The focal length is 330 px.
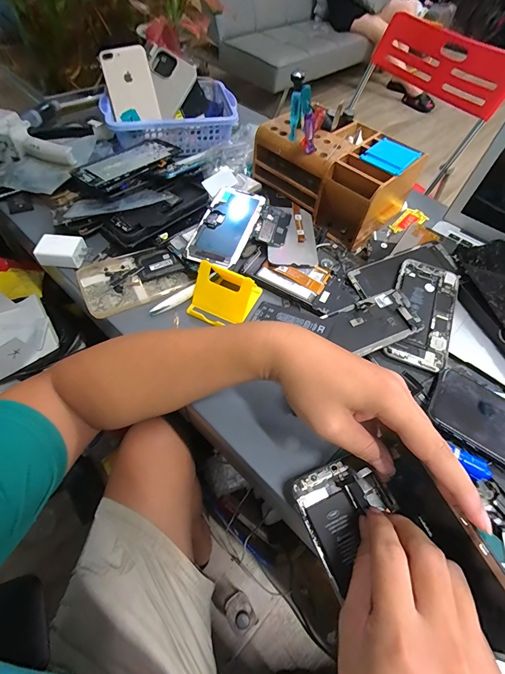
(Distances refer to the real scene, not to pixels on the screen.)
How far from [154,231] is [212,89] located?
395 millimetres

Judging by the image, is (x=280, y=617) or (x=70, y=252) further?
(x=280, y=617)

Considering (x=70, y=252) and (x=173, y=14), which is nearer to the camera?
(x=70, y=252)

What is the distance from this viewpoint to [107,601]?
408 mm

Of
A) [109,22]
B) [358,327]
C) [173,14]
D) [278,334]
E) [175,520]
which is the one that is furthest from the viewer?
[109,22]

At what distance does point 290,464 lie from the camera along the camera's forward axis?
0.322 metres

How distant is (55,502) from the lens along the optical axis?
2.999 feet

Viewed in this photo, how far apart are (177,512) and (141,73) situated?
742 mm

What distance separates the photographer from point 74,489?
941mm

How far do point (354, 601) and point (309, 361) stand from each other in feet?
0.549

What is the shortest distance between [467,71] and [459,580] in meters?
1.224

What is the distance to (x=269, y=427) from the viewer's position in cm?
34.3

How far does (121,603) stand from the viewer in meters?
0.409

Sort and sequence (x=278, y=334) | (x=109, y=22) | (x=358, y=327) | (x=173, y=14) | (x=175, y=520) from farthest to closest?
(x=109, y=22)
(x=173, y=14)
(x=175, y=520)
(x=358, y=327)
(x=278, y=334)

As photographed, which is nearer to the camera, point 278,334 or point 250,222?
point 278,334

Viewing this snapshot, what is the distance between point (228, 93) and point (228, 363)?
1.966 feet

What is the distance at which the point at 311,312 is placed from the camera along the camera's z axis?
0.415m

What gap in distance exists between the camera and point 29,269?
2.688 feet

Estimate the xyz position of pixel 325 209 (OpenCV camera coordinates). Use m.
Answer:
(0.112, -0.194, 0.499)

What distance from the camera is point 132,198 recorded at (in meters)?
0.492

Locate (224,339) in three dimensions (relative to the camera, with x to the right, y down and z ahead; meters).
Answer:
(-0.024, 0.003, 0.283)

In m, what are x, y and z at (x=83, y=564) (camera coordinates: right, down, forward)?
(-0.231, 0.311, 0.447)

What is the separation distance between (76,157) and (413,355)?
1.897ft
